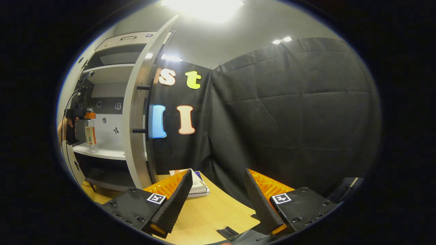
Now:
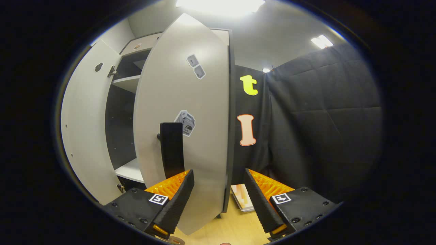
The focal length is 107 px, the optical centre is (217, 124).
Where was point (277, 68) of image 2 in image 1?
[222, 65]
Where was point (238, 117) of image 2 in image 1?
[177, 107]
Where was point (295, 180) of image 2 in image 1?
[239, 167]
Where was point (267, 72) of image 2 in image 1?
[213, 69]
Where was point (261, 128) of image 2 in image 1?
[201, 119]
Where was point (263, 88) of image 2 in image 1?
[207, 83]
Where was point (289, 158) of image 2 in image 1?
[228, 146]
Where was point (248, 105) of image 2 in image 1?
[189, 97]
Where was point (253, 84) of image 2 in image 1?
[197, 79]
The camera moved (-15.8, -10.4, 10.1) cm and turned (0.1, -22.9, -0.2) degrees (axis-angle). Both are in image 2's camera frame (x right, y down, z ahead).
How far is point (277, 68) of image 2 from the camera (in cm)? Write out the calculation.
Match in image 1: (222, 65)
Lens distortion: too large to triangulate
Depth: about 88.2 cm
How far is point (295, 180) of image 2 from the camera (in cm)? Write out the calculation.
Match in image 1: (239, 167)
Lens distortion: too large to triangulate
Depth: about 60.7 cm
